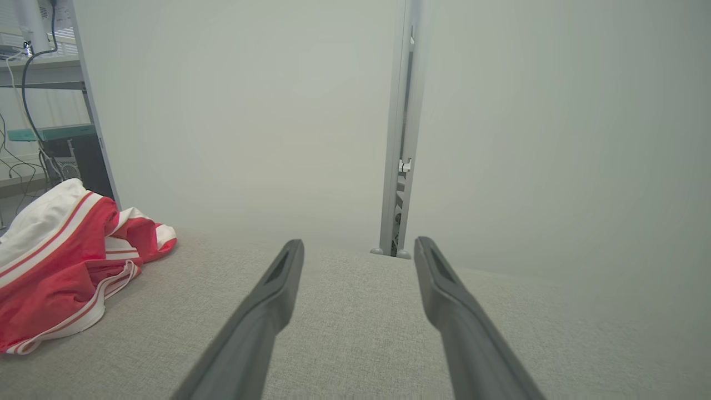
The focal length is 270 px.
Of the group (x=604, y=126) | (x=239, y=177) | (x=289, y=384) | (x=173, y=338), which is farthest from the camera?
(x=239, y=177)

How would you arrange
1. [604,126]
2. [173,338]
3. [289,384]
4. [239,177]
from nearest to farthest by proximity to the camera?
[289,384], [173,338], [604,126], [239,177]

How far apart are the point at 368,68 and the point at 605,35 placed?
471 mm

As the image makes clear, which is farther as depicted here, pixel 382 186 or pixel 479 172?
pixel 382 186

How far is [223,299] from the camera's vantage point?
329 mm

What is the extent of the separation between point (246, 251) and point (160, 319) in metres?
0.175

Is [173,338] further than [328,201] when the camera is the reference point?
No

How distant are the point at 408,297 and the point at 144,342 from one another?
292 millimetres

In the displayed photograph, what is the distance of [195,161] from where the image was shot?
0.830 metres

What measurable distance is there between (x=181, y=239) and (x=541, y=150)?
0.751 meters

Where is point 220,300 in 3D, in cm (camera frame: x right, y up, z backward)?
(-15.8, -12.2, -32.7)

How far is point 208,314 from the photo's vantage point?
303 millimetres

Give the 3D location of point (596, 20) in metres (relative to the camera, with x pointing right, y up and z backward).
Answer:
(0.468, 0.342, -0.499)

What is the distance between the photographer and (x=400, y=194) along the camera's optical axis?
717mm

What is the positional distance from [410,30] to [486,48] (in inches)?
6.46

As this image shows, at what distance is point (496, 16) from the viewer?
1.776 ft

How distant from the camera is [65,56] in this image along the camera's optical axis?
0.819m

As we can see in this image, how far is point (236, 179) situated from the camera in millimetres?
812

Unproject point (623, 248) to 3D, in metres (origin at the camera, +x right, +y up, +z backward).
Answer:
(0.621, -0.113, -0.604)

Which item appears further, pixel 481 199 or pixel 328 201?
pixel 328 201

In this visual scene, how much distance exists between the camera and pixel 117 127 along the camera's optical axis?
865mm

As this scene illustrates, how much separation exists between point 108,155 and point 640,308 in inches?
53.85

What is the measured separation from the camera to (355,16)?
60.6 centimetres
